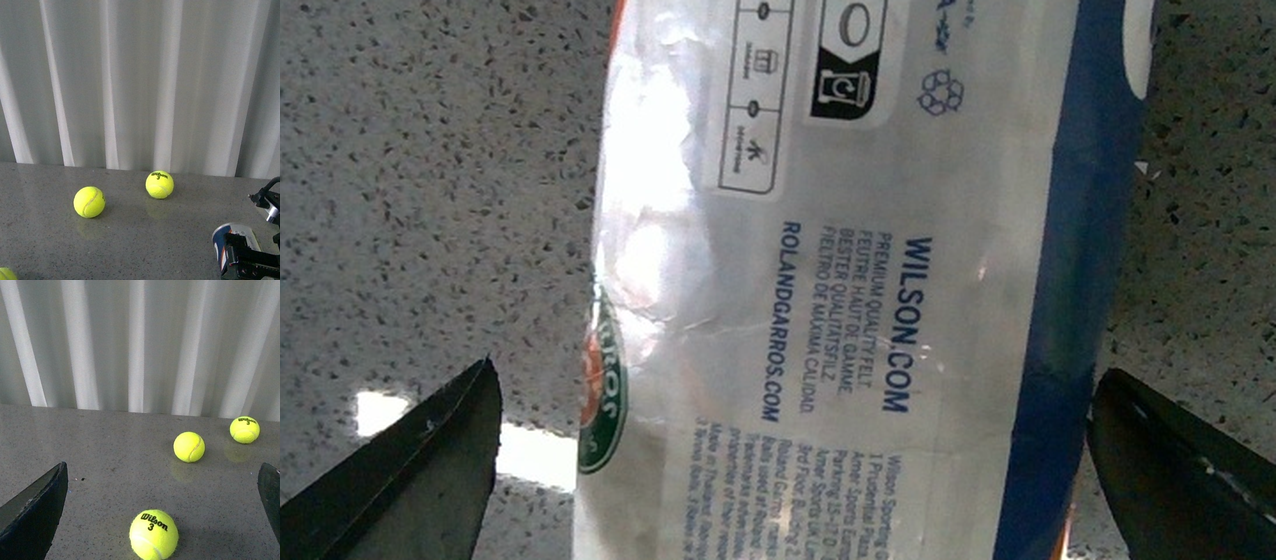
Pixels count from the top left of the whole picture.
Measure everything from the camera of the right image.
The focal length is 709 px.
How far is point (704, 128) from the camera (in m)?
0.079
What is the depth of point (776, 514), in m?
0.082
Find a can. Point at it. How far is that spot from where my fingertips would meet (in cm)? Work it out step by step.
Where the fingertips would meet: pixel (779, 385), depth ≈ 10.0 cm
Can: pixel (864, 220), depth ≈ 7.5 cm
Ahead = object depth − fingertip depth = 7.5 − 10.0 = -2.5 cm
Right of the fingertips ≈ 0.7 cm
Down from the fingertips ≈ -2.3 cm
Straight-line distance = √(ahead² + right² + down²) = √((-2.5)² + 0.7² + (-2.3)²) = 3.5 cm
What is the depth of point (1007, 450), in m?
0.080
